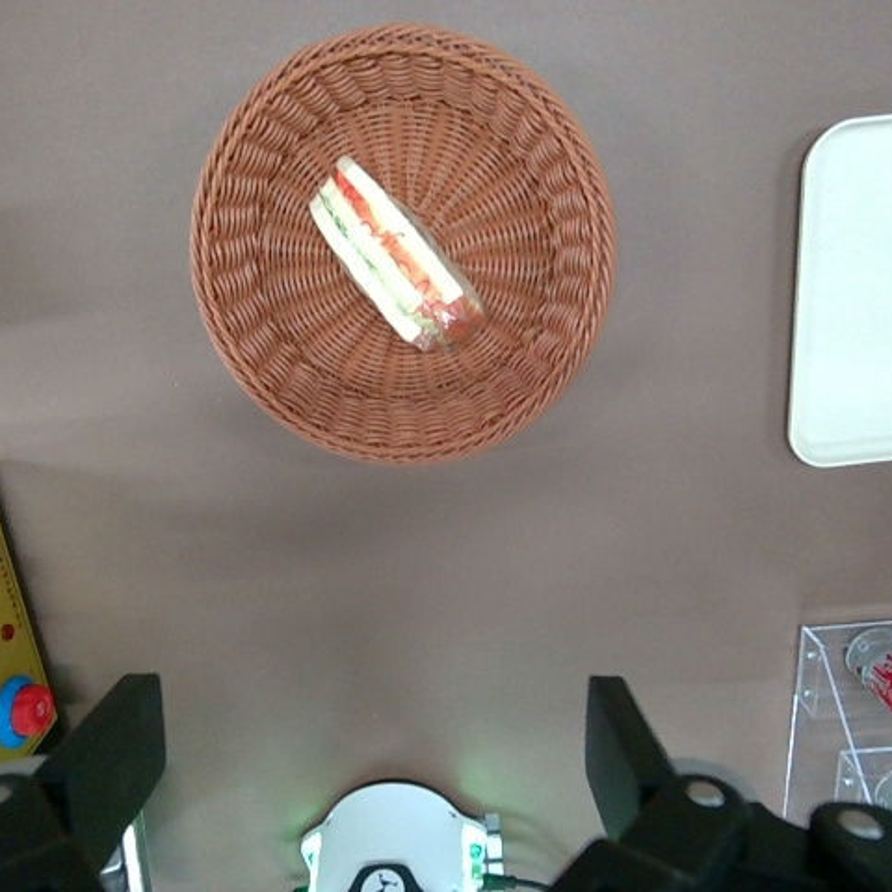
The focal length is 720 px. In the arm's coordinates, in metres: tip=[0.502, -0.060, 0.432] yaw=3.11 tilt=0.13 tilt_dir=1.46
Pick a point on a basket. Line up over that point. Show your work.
Basket: at (279, 354)
Spot straight below the gripper: (421, 365)
Offset right in the image ~ -0.107 m
Offset up in the image ~ 0.012 m
Image right, in the arm's axes = (cos(yaw), sin(yaw)) = (cos(3.11), sin(3.11)) = (-1.000, 0.032)
Image up, in the arm's axes = (-sin(yaw), cos(yaw)) = (-0.032, -1.000)
Move = offset right * image right + offset up * image up = -0.107 * (-1.000, 0.032) + 0.012 * (-0.032, -1.000) = (0.107, -0.015) m
Goal = tip + move = (0.502, -0.060) + (0.107, -0.015) = (0.609, -0.075) m
Length of the move = sqrt(0.107**2 + (-0.015)**2) = 0.108 m
Lined up already (within 0.02 m)? 0.108 >= 0.02, so no
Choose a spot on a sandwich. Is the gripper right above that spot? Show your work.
Sandwich: at (393, 253)
Spot straight below the gripper: (421, 365)
Offset right in the image ~ -0.015 m
Offset up in the image ~ 0.087 m
Image right, in the arm's axes = (cos(yaw), sin(yaw)) = (cos(3.11), sin(3.11)) = (-1.000, 0.032)
Image up, in the arm's axes = (-sin(yaw), cos(yaw)) = (-0.032, -1.000)
Move = offset right * image right + offset up * image up = -0.015 * (-1.000, 0.032) + 0.087 * (-0.032, -1.000) = (0.012, -0.087) m
Goal = tip + move = (0.502, -0.060) + (0.012, -0.087) = (0.514, -0.147) m
Length of the move = sqrt(0.012**2 + (-0.087)**2) = 0.088 m
Lined up (within 0.02 m)? 0.088 >= 0.02, so no
